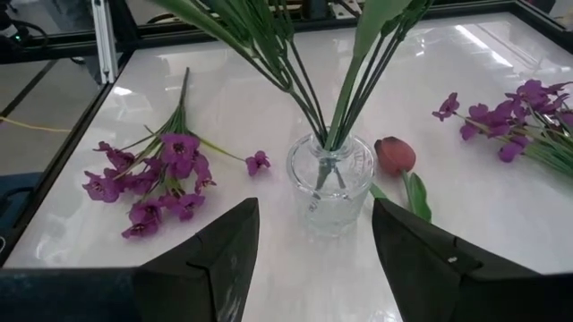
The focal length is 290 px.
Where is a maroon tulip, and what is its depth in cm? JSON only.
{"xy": [397, 155], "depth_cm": 29.7}
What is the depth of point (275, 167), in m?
0.331
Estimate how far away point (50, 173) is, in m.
0.349
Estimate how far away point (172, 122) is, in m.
0.373
